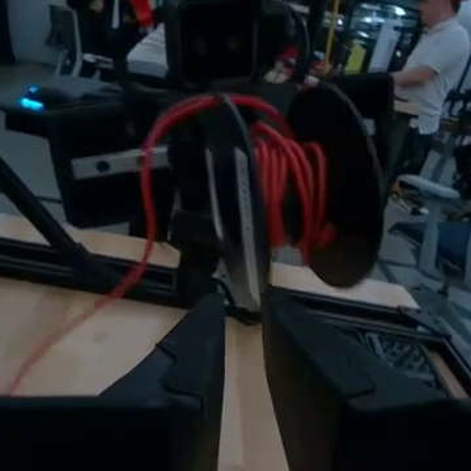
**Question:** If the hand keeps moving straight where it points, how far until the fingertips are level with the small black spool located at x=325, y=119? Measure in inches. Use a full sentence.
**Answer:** The fingertips would draw even with the small black spool located at x=325, y=119 after a forward move of 1.8in.

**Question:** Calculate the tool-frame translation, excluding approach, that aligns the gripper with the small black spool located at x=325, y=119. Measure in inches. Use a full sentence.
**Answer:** The sideways and vertical offset from the gripper's axis to the small black spool located at x=325, y=119 is 1.1in to the right and 1.7in up.

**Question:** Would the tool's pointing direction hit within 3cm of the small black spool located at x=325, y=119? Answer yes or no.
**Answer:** No

